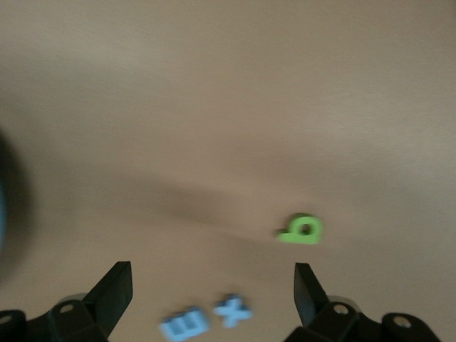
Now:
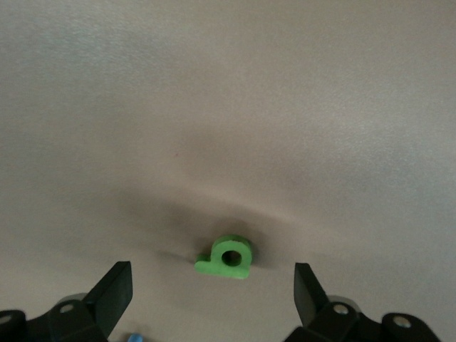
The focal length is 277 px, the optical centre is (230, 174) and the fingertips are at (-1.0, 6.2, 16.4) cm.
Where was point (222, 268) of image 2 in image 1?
[298, 237]
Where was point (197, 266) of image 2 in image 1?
[278, 237]
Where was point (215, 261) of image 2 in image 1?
[292, 232]
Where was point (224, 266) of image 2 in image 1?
[300, 235]
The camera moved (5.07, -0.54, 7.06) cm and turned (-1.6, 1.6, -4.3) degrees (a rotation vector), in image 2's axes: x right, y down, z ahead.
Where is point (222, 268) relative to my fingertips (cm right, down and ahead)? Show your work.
In image 1: (298, 237)
Lens distortion: small
Without the rotation = (298, 237) rotated by (1.6, -1.6, 4.3) degrees = (285, 233)
Disparity in x = 285 - 222 = 63 px
Pixels from centre = 285 - 230 = 55 px
Depth = (focal length * move right - pixels from centre * move ahead) / disparity = (277 * 5.07 - 55 * 7.06) / 63 = (1404.39 - 388.3) / 63 = 1016.09 / 63 = 16.1 cm
Right of the camera = (x - centre x) * depth / focal length = (222 - 230) * 16.1 / 277 = -0.5 cm
Down from the camera = (y - centre y) * depth / focal length = (268 - 174) * 16.1 / 277 = 5.5 cm
From the fingertips = (right, down, depth) - fingertips = (-0.5, 5.5, 16.1) - (-1.0, 6.2, 16.4) = (0.5, -0.7, -0.3) cm
If I closed now, would that point be between the fingertips? yes
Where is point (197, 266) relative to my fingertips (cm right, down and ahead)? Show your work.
In image 1: (278, 237)
Lens distortion: small
Without the rotation = (278, 237) rotated by (1.6, -1.6, 4.3) degrees = (265, 232)
Disparity in x = 265 - 197 = 68 px
Pixels from centre = 265 - 230 = 35 px
Depth = (focal length * move right - pixels from centre * move ahead) / disparity = (277 * 5.07 - 35 * 7.06) / 68 = (1404.39 - 247.1) / 68 = 1157.29 / 68 = 17.0 cm
Right of the camera = (x - centre x) * depth / focal length = (197 - 230) * 17.0 / 277 = -2.0 cm
Down from the camera = (y - centre y) * depth / focal length = (266 - 174) * 17.0 / 277 = 5.6 cm
From the fingertips = (right, down, depth) - fingertips = (-2.0, 5.6, 17.0) - (-1.0, 6.2, 16.4) = (-1.0, -0.6, 0.6) cm
If I closed now, would that point be between the fingertips? maybe
